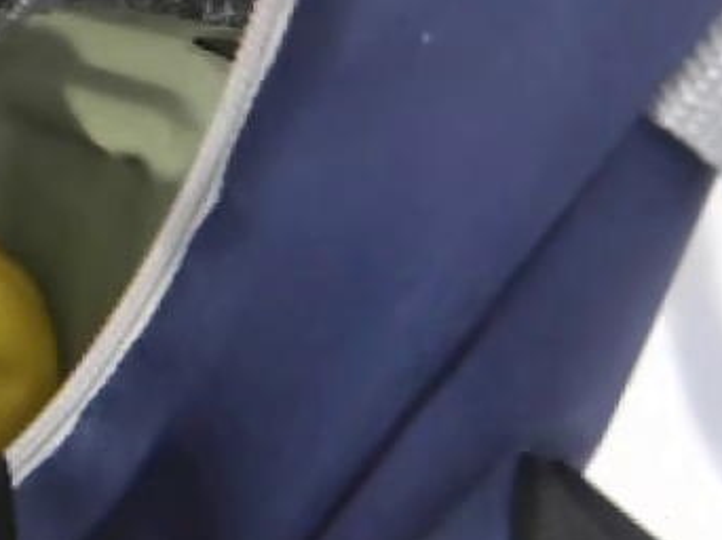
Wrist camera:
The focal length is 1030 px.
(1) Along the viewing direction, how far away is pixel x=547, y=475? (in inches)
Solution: 4.4 inches
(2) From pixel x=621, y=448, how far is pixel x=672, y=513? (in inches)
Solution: 0.6 inches
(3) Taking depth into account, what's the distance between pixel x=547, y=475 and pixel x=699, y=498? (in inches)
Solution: 4.6 inches
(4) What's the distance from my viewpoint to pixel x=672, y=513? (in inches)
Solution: 8.6 inches
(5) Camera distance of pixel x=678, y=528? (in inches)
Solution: 8.6 inches
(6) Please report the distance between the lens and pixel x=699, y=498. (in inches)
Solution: 8.5 inches
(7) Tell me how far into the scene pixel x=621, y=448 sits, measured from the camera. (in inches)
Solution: 8.7 inches
